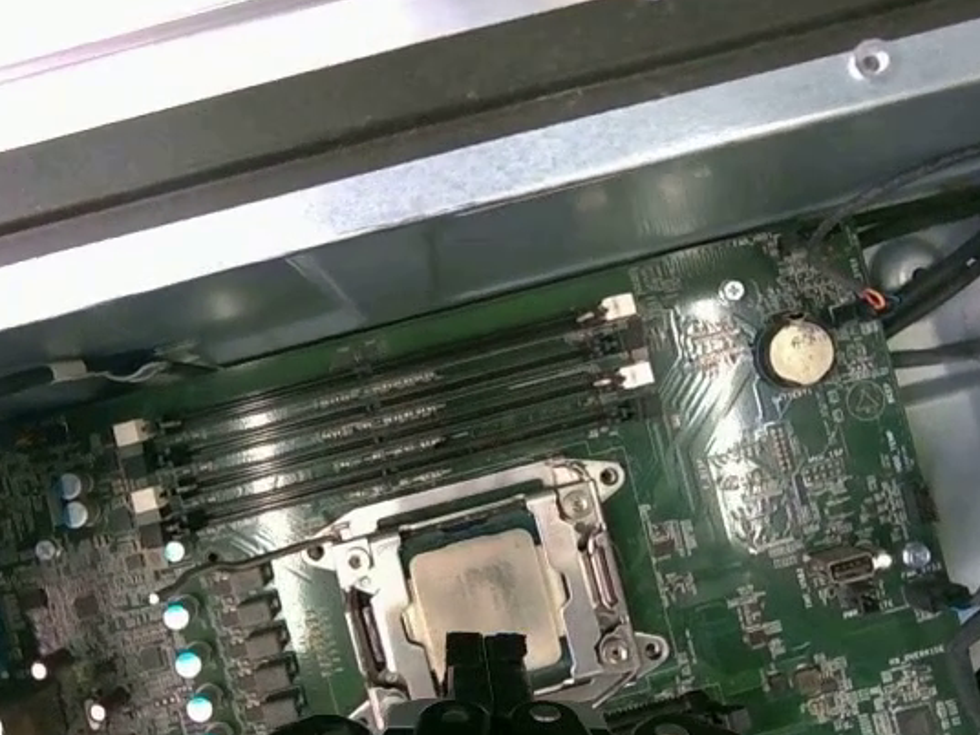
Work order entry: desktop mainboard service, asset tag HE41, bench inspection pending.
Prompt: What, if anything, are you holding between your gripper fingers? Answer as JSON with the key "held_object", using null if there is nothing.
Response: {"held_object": null}

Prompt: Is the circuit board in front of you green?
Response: Yes, it's green.

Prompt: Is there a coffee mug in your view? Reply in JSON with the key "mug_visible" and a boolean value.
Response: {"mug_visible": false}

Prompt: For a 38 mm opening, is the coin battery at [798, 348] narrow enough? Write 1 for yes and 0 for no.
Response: 1

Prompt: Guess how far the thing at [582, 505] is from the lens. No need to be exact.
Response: about 219 mm

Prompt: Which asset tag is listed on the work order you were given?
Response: HE41

